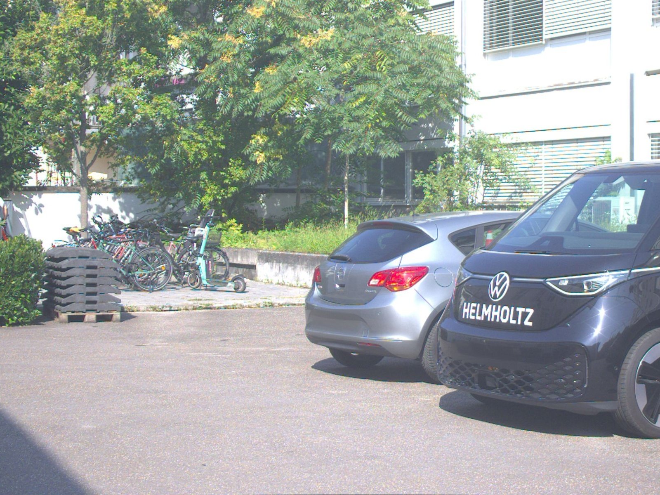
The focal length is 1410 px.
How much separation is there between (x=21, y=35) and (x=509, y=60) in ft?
35.3

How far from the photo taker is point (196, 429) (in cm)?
964

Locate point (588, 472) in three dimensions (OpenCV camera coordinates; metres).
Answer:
(1.54, 1.33, 8.40)

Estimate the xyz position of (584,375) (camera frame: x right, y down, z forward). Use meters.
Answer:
(1.65, 0.82, 9.13)

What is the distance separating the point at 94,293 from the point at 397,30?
965 cm

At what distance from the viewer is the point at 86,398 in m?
11.2

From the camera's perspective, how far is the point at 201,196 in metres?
28.8

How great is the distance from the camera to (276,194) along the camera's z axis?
108 ft

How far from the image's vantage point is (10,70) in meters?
30.2

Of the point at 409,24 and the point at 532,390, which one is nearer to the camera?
the point at 532,390

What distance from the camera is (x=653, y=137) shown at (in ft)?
80.1

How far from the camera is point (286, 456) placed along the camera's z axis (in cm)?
867

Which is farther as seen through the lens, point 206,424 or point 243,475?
point 206,424

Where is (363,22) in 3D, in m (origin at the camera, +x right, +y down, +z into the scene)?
(0.65, -4.32, 27.30)

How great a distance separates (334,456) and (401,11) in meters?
21.0

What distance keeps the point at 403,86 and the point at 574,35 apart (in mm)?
3810

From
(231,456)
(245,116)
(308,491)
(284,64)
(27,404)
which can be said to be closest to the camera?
(308,491)

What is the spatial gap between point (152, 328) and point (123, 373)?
502cm

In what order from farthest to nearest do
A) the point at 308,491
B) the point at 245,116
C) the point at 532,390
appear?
the point at 245,116, the point at 532,390, the point at 308,491

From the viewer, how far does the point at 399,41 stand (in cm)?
2753

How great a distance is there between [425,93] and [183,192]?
6.50 meters

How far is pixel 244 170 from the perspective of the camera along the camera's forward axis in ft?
92.6

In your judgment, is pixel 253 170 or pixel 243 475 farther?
pixel 253 170
